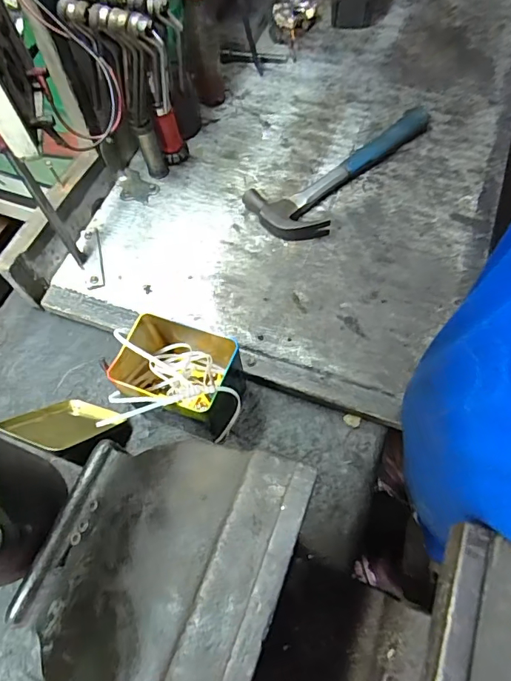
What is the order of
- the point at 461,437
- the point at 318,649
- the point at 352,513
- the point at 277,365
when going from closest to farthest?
the point at 461,437, the point at 318,649, the point at 352,513, the point at 277,365

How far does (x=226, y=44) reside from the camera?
0.861 metres

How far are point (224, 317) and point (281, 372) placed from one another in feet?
0.368

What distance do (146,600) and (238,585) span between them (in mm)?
61

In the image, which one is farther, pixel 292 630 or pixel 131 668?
pixel 292 630

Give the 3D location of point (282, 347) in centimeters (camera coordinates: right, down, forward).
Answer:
(3.6, 0.9, 61.2)

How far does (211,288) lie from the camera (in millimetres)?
658

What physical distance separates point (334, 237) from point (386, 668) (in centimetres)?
52.2

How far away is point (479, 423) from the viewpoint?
29.2 cm

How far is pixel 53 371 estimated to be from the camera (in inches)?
25.80

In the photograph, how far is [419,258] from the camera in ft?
2.191

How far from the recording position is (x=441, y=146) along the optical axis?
0.762m

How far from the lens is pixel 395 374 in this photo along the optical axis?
1.941 ft

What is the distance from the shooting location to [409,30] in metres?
0.893

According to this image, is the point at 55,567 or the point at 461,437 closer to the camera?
the point at 461,437

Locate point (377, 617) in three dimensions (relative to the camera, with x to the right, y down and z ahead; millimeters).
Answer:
(96, 219, 365)

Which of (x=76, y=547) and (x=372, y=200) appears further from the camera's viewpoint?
(x=372, y=200)

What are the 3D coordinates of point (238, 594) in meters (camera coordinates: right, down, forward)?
(-0.010, 0.151, 0.275)

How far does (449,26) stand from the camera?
0.900 metres

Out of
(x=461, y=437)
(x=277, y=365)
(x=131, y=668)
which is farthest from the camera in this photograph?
(x=277, y=365)

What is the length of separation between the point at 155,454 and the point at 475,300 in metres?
0.259

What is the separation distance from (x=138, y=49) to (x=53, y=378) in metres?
0.432

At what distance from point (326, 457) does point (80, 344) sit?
0.381 m
